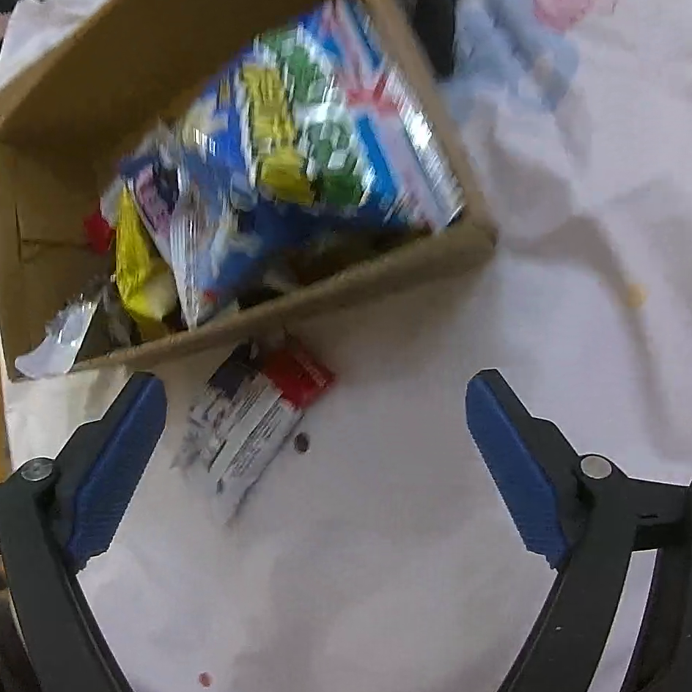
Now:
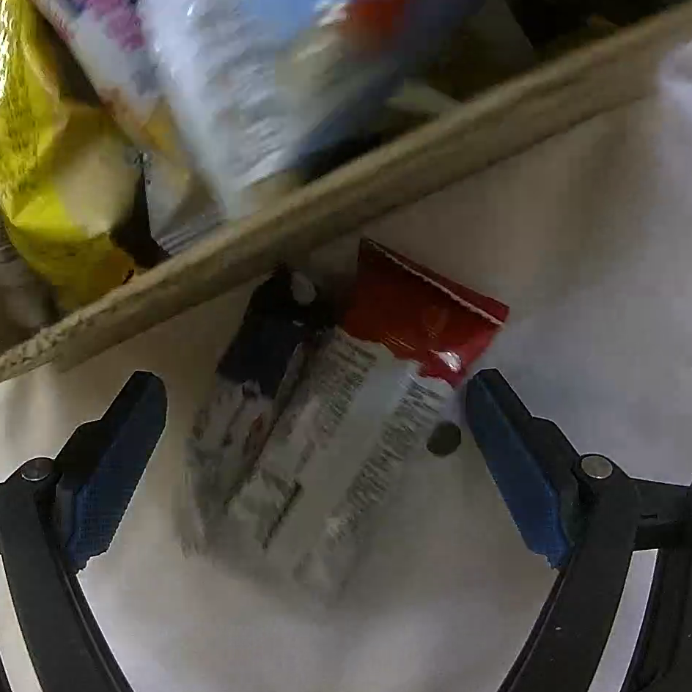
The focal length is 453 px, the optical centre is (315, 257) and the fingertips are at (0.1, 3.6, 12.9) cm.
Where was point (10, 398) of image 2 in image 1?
[96, 381]
